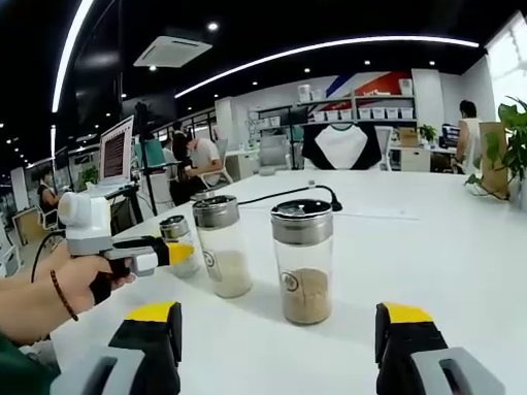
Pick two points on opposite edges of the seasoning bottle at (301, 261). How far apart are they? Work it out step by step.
Physical size: about 4.6 cm
Edges: (277, 261), (330, 261)
Size in pixels = 330 - 277 = 53 px
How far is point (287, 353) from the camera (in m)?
0.17
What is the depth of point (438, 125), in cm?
349.2
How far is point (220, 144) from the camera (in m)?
2.33
